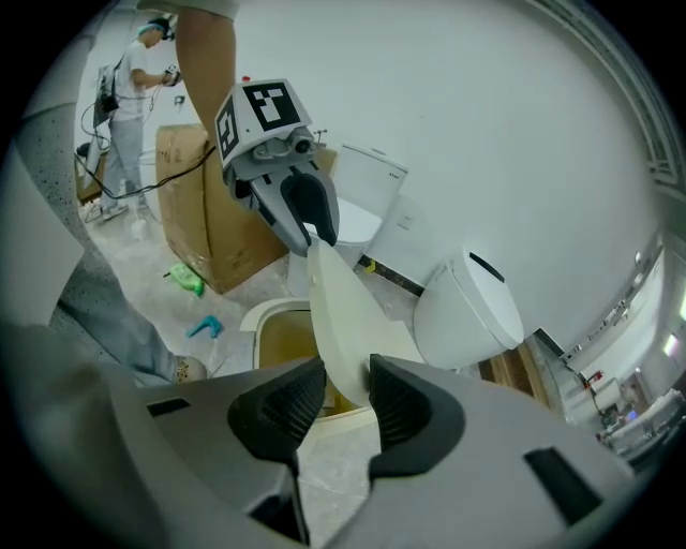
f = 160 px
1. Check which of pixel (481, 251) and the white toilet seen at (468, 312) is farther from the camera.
pixel (481, 251)
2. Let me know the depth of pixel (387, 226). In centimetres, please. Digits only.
105.6
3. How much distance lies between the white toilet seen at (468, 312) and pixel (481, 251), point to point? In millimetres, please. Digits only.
605
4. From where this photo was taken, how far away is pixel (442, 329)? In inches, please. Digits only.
27.7
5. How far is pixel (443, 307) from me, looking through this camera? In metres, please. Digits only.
0.736
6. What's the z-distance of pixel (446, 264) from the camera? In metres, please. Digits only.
0.859
